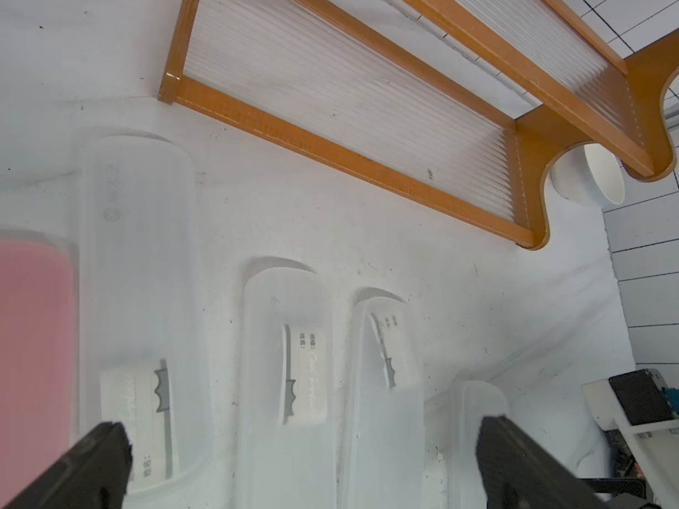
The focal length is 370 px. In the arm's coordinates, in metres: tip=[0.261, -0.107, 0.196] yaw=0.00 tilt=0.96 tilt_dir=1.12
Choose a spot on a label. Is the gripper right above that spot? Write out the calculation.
Label: at (305, 380)
Spot straight below the gripper: (142, 396)
Offset right in the image ≈ 0.124 m
Offset up in the image ≈ 0.008 m
Image right, in the arm's axes = (cos(yaw), sin(yaw)) = (cos(0.00), sin(0.00)) = (1.000, 0.000)
Image up, in the arm's axes = (-sin(yaw), cos(yaw)) = (0.000, 1.000)
Move = offset right × image right + offset up × image up = 0.124 × (1.000, 0.000) + 0.008 × (0.000, 1.000) = (0.124, 0.008) m
Goal = tip + move = (0.261, -0.107) + (0.124, 0.008) = (0.385, -0.099) m
Length of the move = √(0.124² + 0.008²) = 0.124 m
Lined up (within 0.02 m)? 0.124 ≥ 0.02, so no
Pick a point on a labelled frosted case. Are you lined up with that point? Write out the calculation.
Labelled frosted case: at (143, 359)
Spot straight below the gripper: (142, 396)
Offset right in the image ≈ -0.002 m
Offset up in the image ≈ 0.021 m
Image right, in the arm's axes = (cos(yaw), sin(yaw)) = (cos(0.00), sin(0.00)) = (1.000, 0.000)
Image up, in the arm's axes = (-sin(yaw), cos(yaw)) = (0.000, 1.000)
Move = offset right × image right + offset up × image up = -0.002 × (1.000, 0.000) + 0.021 × (0.000, 1.000) = (-0.002, 0.021) m
Goal = tip + move = (0.261, -0.107) + (-0.002, 0.021) = (0.259, -0.086) m
Length of the move = √((-0.002)² + 0.021²) = 0.021 m
Lined up (within 0.02 m)? 0.021 ≥ 0.02, so no
